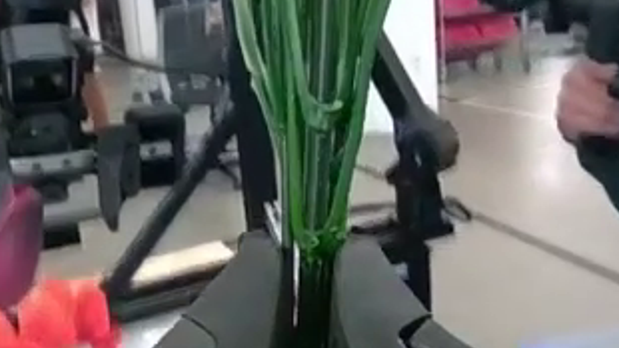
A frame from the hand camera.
line length the stems at (320,23) to the surface at (490,175) (centimetres) = 387.6
the stems at (320,23) z-depth (centimetres) = 9.8
the surface at (500,269) depth (from camera) (centimetres) = 274.3
camera distance the surface at (494,313) minus the surface at (326,165) (centimetres) = 231.8
Euclidean the surface at (86,73)–the surface at (326,165) (centimetres) = 36.5
real distance the surface at (494,313) to the surface at (318,133) (centimetres) = 245.9
